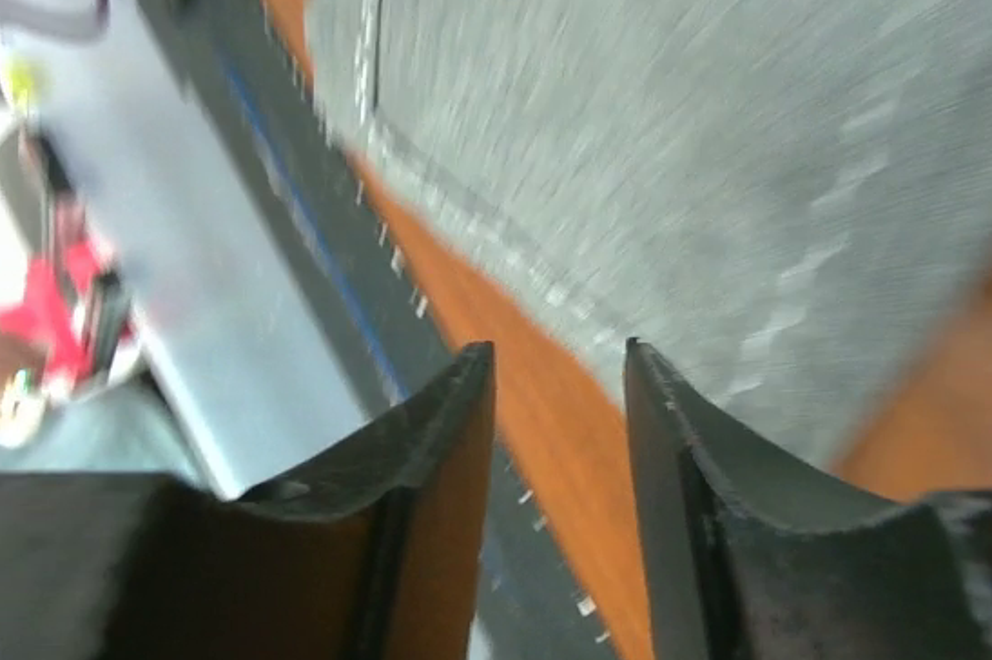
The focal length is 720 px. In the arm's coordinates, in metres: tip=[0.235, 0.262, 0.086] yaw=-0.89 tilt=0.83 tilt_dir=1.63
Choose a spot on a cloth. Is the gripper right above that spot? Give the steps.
Cloth: pixel (737, 87)
Going straight down, the gripper lands at: (738, 250)
Gap right in the image ≈ -0.003 m
Gap up in the image ≈ 0.045 m
Image right, in the arm's axes = (cos(yaw), sin(yaw)) = (cos(-0.89), sin(-0.89)) = (0.629, -0.777)
Image up, in the arm's axes = (-sin(yaw), cos(yaw)) = (0.777, 0.629)
Move = gap right × image right + gap up × image up = -0.003 × (0.629, -0.777) + 0.045 × (0.777, 0.629) = (0.033, 0.031) m
New position = tip + move = (0.235, 0.262) + (0.033, 0.031) = (0.268, 0.293) m
Length of the move = √(0.033² + 0.031²) = 0.045 m
Lined up (within 0.02 m)? 0.045 ≥ 0.02, so no
